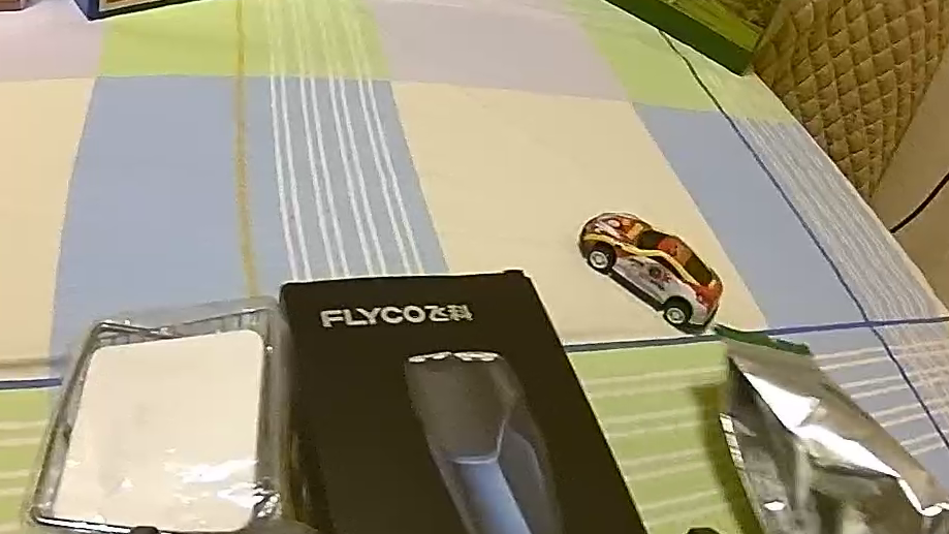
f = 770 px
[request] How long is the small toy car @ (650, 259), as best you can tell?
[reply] Roughly 2.5 in.
